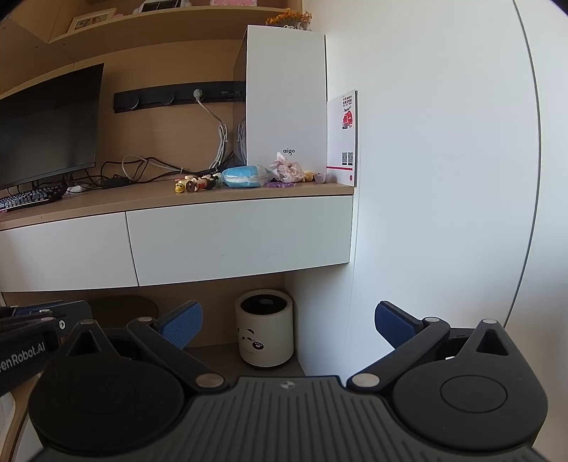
Query: How far from the round white bin near x=266, y=330 is the built-in wooden desk near x=106, y=202 in inches? No need to be exact. Spell it out.
Result: Thirty-one inches.
Query: How far from the blue packet near x=243, y=176 is the white computer case near x=285, y=95 in inches? No need to be exact. Spell it out.
Result: Eleven inches.
Query: How far from the spot at pixel x=441, y=264 is the spot at pixel x=248, y=263 in inches? No need to be exact. Spell it out.
Result: Fifteen inches.
Query: How far from the spot at pixel x=231, y=189 is the spot at pixel x=189, y=203 in inches? No need to be exact. Spell it out.
Result: Four inches.
Query: How far from the spot at pixel x=410, y=342 is the spot at pixel x=323, y=85 in inches? No need to be exact. Spell it out.
Result: Twenty-eight inches.
